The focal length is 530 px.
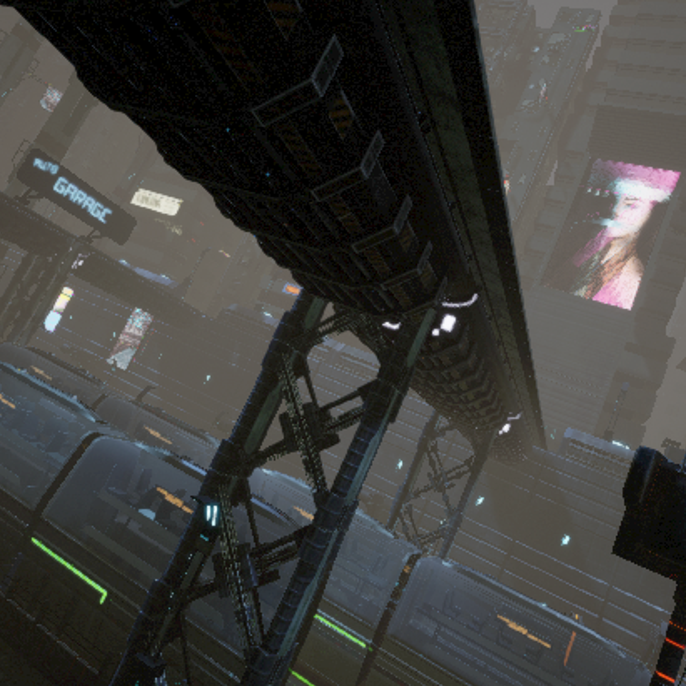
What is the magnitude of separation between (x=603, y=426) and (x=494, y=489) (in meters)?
17.5

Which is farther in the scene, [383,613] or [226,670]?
[383,613]

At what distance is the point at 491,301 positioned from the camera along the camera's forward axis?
12684 mm

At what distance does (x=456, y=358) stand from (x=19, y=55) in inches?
2122

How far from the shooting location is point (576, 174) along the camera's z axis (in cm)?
5392

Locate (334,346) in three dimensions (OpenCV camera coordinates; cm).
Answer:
(-46, 28, 4291)

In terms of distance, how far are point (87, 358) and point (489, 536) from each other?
37492 millimetres

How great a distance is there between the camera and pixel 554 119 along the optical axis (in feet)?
181

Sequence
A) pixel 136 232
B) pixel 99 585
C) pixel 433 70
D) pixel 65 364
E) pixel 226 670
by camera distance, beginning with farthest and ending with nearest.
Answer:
pixel 136 232 > pixel 65 364 > pixel 99 585 > pixel 226 670 > pixel 433 70

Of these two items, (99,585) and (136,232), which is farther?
(136,232)

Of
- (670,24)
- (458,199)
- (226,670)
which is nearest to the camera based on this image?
(458,199)

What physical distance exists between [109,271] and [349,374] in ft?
61.2

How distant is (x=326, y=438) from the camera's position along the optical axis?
1143 centimetres

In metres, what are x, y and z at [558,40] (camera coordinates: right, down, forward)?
(24.30, -33.79, 58.18)

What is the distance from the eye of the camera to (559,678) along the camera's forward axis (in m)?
16.0

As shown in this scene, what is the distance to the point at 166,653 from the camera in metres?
13.5

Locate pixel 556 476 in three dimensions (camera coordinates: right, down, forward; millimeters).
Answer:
(13788, 8550, 33077)

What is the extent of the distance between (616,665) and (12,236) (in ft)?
142

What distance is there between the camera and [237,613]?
10.1 m

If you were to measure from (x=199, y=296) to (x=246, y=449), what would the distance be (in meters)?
67.2

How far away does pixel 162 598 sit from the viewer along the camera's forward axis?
10.8 meters

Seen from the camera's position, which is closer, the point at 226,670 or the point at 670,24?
the point at 226,670

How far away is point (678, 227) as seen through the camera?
48791 mm
